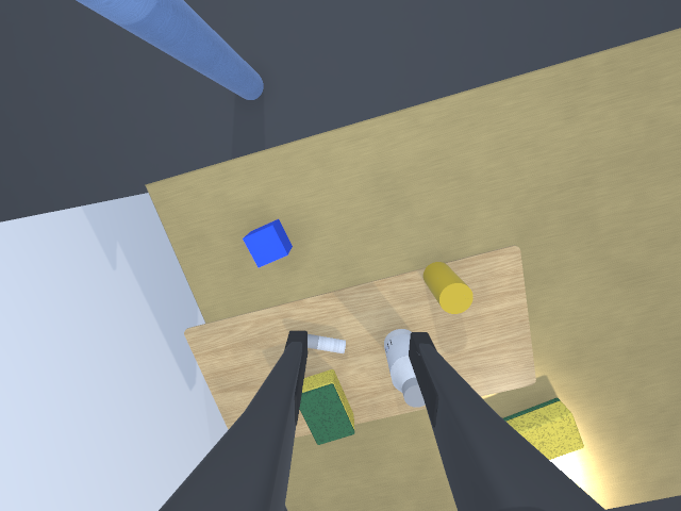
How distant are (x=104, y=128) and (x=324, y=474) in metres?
1.242

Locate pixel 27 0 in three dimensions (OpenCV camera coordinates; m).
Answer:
(-0.957, -0.779, 1.012)

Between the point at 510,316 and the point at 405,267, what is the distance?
164mm

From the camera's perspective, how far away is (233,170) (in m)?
0.405

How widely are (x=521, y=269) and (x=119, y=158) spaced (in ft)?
4.198

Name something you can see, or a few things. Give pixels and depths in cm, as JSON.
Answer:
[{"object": "cube", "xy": [268, 243], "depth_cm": 39.0}, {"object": "cylinder", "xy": [448, 287], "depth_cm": 36.5}, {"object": "battery", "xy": [326, 344], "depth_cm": 45.3}, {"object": "sponge", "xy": [326, 408], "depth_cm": 45.8}, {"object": "bottle", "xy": [402, 366], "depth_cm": 39.2}]

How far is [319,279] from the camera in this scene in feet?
1.464

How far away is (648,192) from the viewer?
0.413 meters

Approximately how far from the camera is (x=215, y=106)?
1.099 m

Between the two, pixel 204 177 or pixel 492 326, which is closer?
pixel 204 177

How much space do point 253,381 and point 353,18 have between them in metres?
1.079

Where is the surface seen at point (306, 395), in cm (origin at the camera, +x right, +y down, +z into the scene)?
(-4.6, 19.1, 45.2)

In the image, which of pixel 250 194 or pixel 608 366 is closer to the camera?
pixel 250 194

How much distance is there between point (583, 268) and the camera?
0.442 m

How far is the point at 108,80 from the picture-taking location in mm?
1076

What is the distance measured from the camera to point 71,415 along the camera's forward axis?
50.5 centimetres

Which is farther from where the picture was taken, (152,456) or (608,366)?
(152,456)

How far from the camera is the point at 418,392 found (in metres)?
0.368
